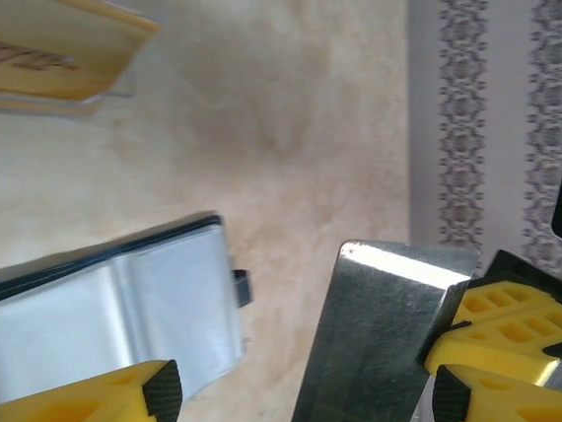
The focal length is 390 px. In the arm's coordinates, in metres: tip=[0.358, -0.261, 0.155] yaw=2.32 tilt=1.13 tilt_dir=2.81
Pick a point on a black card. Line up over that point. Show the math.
Black card: at (376, 354)
Where the gripper would land: (30, 322)
Offset right in the picture: about 0.039 m
Offset up in the picture: about -0.004 m
Picture right, in the arm's axes = (cos(yaw), sin(yaw)) = (cos(2.32), sin(2.32)) = (-0.681, 0.732)
Picture up, in the arm's axes = (-sin(yaw), cos(yaw)) = (-0.732, -0.681)
Move = offset right * picture right + offset up * picture up = 0.039 * (-0.681, 0.732) + (-0.004) * (-0.732, -0.681) = (-0.024, 0.031) m
Target = tip + move = (0.358, -0.261) + (-0.024, 0.031) = (0.334, -0.230) m
Length of the move = sqrt((-0.024)^2 + 0.031^2) = 0.039 m
Lined up before the move (within 0.02 m)? 0.039 >= 0.02, so no
